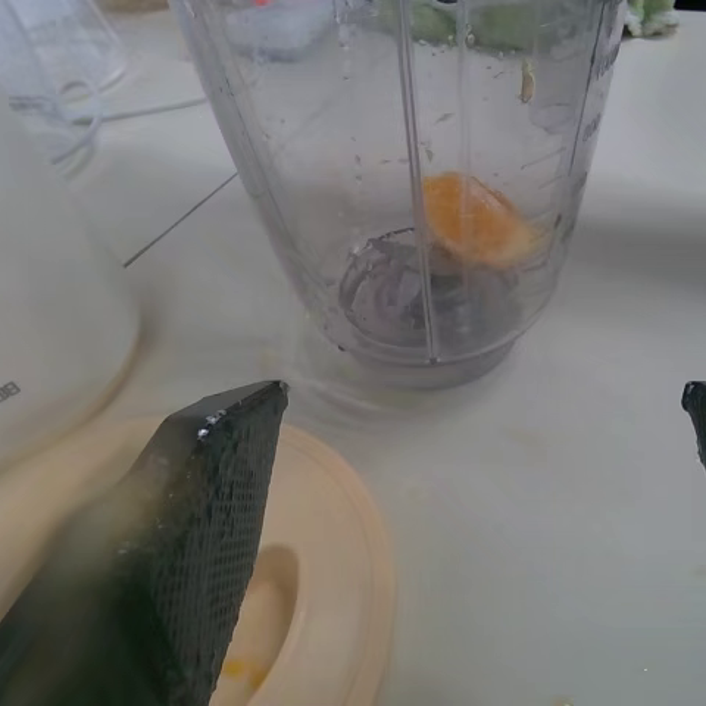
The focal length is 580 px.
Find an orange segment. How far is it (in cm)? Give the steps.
Location: (486, 231)
Endpoints: (455, 255), (492, 190)
Span in pixels = √((492 - 455)² + (255 - 190)²) = 75 px
Physical span ≈ 2.3 cm
Depth = focal length × physical span / span in pixels = 580 × 2.3 / 75 = 17.8 cm
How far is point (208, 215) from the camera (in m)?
0.330
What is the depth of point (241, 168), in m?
0.161
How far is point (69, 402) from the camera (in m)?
0.225
